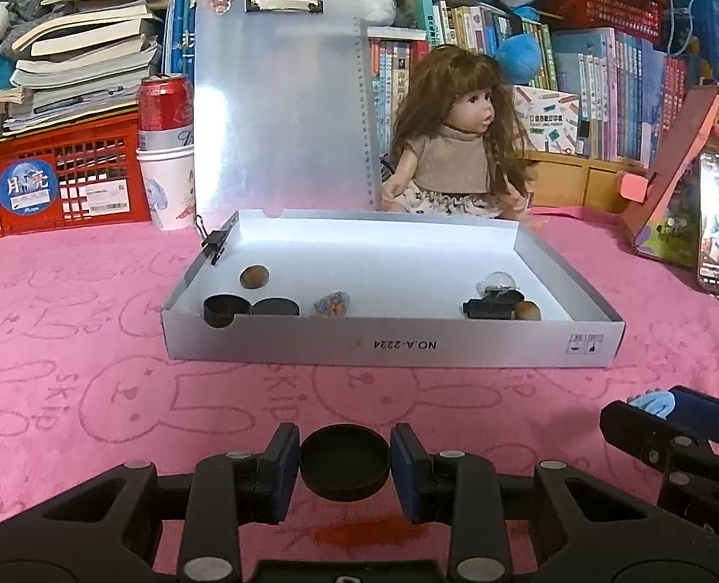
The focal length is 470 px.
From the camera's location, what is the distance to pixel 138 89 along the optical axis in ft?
1.46

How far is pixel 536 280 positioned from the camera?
1.370 ft

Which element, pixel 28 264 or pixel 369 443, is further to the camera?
pixel 28 264

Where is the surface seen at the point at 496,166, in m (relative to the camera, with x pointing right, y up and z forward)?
(0.171, 0.157, 0.548)

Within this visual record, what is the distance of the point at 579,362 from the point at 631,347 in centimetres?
7.5

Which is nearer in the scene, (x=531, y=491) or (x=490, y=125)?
(x=531, y=491)

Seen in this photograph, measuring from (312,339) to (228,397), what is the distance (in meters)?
0.06

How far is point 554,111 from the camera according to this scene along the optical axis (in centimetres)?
61.8

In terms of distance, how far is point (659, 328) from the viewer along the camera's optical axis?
13.77 inches

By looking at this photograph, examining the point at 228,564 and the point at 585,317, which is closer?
the point at 228,564

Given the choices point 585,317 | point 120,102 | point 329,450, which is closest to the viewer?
point 329,450

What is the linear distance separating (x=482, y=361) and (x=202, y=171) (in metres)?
0.38

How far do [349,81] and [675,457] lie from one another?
548mm

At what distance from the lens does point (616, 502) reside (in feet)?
0.24

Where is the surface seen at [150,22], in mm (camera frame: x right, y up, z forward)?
(-258, 345, 471)

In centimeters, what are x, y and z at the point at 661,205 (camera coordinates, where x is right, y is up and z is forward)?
(37.5, 11.2, 48.4)

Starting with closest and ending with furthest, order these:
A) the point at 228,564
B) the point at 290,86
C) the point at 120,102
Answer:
the point at 228,564
the point at 120,102
the point at 290,86

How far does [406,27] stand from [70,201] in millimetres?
531

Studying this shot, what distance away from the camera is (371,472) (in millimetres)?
147

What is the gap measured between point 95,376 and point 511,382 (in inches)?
10.18

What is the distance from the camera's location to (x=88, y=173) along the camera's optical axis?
52.0cm

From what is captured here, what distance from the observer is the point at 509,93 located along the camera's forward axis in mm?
605

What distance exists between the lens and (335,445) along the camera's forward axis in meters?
0.16
